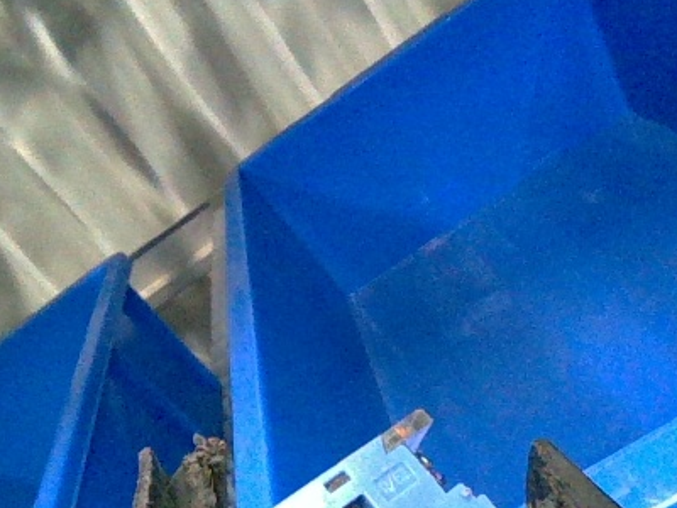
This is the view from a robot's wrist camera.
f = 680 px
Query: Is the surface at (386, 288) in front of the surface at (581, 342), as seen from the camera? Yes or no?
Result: No.
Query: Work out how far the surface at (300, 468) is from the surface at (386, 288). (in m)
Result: 0.333 m.
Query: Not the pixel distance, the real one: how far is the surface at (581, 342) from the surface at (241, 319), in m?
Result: 0.226 m.
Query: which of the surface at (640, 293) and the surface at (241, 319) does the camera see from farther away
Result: The surface at (640, 293).
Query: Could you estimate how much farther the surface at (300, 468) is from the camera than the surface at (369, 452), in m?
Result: 0.190 m.
